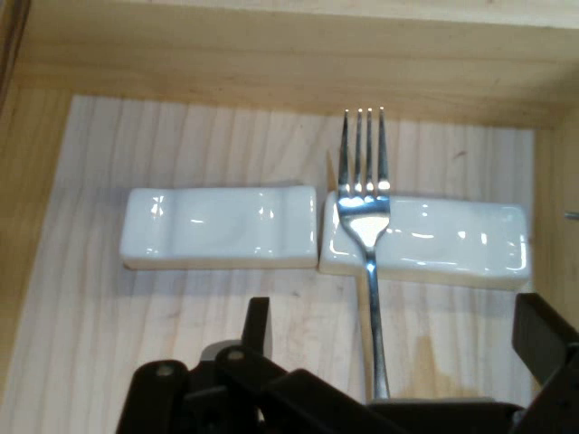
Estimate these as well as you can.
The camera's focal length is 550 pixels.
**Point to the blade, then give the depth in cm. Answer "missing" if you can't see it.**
missing

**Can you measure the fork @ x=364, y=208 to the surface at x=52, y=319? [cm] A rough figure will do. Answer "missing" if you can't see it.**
Roughly 18 centimeters in a straight line.

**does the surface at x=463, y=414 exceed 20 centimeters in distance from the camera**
no

